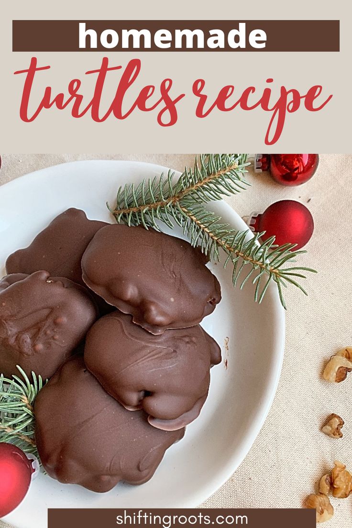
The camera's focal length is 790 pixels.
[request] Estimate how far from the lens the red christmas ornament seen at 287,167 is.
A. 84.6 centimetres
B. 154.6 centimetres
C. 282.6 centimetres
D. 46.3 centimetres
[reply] D
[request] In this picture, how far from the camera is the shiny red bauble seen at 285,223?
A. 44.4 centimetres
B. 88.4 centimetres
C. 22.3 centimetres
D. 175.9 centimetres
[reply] A
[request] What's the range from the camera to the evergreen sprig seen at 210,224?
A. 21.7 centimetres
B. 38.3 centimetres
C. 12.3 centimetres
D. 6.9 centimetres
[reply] B
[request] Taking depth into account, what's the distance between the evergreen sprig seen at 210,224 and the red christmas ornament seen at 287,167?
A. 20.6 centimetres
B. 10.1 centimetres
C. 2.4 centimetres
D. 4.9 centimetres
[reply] B
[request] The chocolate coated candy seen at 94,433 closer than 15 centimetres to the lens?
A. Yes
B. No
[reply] B
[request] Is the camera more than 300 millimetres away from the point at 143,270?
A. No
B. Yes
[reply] B
